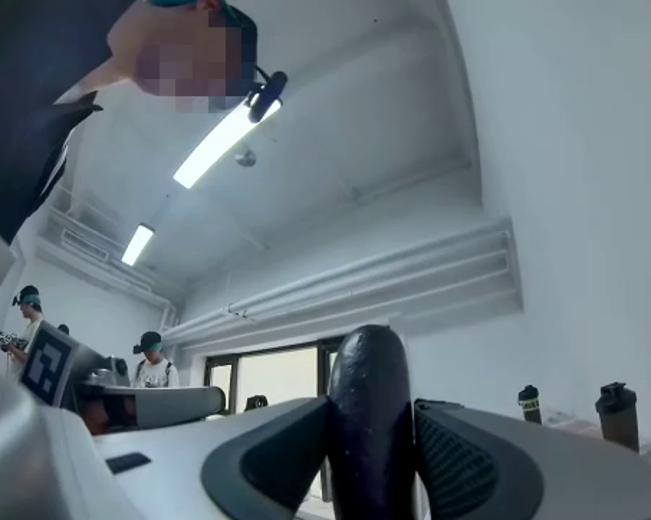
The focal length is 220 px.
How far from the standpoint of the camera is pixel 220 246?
331.5 cm

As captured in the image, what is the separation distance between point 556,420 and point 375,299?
1.594 metres

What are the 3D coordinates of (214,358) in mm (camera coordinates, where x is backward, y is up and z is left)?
(-3484, -1650, 2010)

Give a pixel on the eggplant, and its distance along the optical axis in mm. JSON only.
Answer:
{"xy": [374, 476], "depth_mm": 63}

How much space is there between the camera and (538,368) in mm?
896

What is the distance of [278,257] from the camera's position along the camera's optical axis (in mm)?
2842

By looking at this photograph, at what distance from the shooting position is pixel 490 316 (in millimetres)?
1263

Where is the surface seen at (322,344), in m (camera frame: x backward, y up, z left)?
(-2.300, -0.928, 0.053)

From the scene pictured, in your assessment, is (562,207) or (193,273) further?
(193,273)

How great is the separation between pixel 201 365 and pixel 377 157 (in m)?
4.250

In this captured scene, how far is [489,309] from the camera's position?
50.92 inches

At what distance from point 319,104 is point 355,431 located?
2.281m

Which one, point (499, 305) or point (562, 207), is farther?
point (499, 305)

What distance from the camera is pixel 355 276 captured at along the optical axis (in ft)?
5.447

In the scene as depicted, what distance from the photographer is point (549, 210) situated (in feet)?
1.877

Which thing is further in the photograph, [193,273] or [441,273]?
[193,273]

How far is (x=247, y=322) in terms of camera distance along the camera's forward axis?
2591mm

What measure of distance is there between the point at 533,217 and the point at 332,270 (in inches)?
52.01
